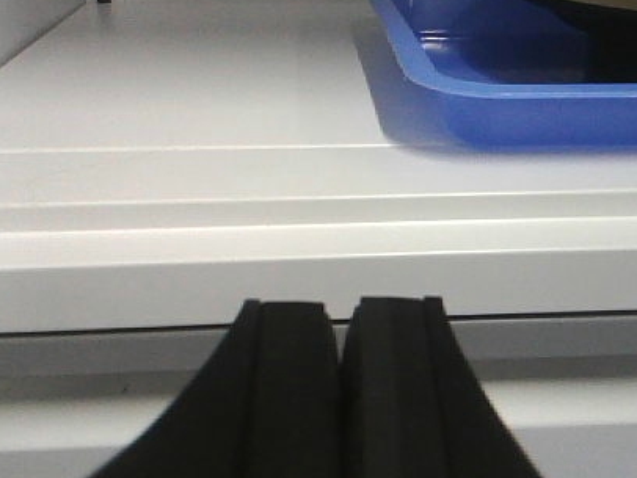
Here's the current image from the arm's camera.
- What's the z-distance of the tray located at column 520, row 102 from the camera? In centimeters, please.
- About 29.5 cm.
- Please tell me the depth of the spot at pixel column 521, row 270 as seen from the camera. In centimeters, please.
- About 25.1 cm.
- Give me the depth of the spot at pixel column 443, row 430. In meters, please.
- About 0.085 m.
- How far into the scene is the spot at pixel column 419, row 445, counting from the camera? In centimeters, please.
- About 8.2 cm.
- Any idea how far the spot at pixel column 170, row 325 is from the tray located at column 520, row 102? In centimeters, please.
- About 15.4 cm.
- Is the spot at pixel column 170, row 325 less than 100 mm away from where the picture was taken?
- No.
